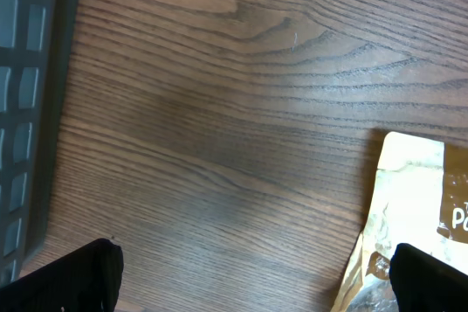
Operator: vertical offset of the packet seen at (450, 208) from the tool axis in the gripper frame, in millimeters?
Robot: Down: 44 millimeters.
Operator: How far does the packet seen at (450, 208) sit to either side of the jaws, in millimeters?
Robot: Right: 135 millimeters.
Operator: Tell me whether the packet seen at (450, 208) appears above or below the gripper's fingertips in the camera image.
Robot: Above.
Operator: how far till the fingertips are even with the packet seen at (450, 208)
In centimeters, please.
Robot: Approximately 8.5 centimeters.
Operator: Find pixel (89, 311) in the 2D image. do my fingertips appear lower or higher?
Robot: Higher.
